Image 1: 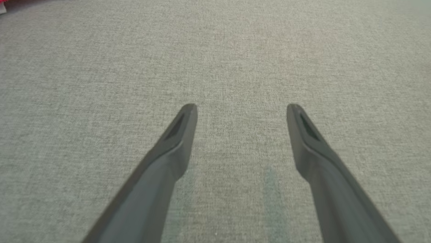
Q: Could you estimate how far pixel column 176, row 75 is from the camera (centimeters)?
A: 17.2 cm
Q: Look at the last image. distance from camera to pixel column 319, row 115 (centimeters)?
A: 15.7 cm
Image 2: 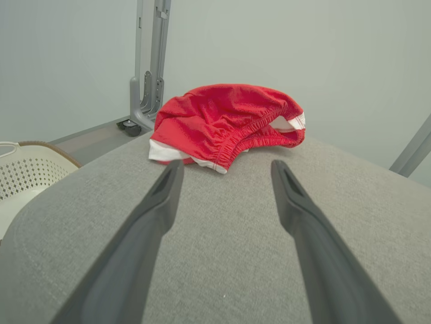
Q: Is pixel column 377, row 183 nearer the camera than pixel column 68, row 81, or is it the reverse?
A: Pixel column 377, row 183
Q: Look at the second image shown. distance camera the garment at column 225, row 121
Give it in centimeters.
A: 33.1 cm
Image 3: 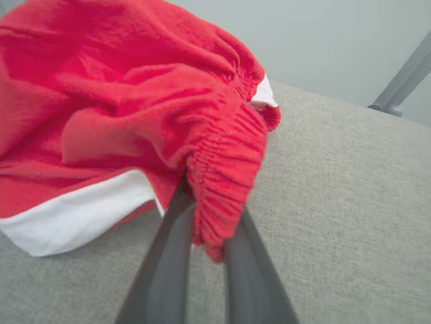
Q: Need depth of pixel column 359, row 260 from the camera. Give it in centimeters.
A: 15.1 cm
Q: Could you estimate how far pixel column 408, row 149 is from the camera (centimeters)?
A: 23.9 cm
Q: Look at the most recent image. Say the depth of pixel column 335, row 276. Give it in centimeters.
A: 14.2 cm
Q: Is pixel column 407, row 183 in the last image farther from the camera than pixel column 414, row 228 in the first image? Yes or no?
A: Yes
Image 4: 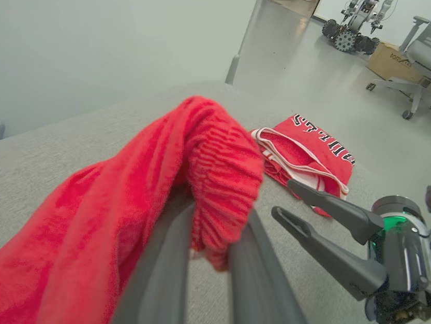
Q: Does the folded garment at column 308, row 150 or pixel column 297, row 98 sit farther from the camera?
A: Pixel column 297, row 98
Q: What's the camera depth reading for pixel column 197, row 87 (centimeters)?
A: 57.0 cm
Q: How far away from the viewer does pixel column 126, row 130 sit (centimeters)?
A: 37.6 cm
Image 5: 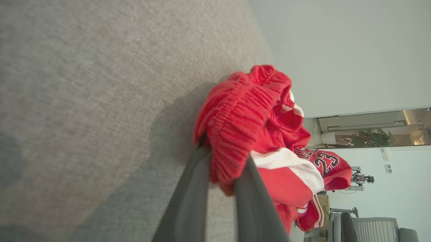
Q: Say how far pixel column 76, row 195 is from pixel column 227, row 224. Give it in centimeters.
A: 12.1 cm
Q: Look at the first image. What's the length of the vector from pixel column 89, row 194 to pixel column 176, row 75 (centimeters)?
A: 9.4 cm
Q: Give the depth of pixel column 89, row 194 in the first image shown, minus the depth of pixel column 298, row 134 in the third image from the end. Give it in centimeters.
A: -9.7 cm
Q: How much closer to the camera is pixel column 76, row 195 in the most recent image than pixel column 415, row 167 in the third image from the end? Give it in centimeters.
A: 15.6 cm
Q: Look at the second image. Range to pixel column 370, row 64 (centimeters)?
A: 61.1 cm
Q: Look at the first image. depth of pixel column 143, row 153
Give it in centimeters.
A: 13.9 cm
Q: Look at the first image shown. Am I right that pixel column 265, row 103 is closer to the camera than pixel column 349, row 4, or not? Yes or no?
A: Yes
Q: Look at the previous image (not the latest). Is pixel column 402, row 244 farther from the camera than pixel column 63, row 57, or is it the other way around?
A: Pixel column 63, row 57
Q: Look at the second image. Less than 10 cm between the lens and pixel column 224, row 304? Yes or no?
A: No
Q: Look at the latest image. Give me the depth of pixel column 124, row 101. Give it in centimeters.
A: 8.0 cm
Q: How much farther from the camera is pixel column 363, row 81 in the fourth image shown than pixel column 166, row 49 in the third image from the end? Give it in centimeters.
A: 245.6 cm
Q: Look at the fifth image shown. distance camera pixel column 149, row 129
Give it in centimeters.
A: 9.0 cm
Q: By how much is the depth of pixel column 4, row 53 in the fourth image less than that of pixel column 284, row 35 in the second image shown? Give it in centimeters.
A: 22.3 cm
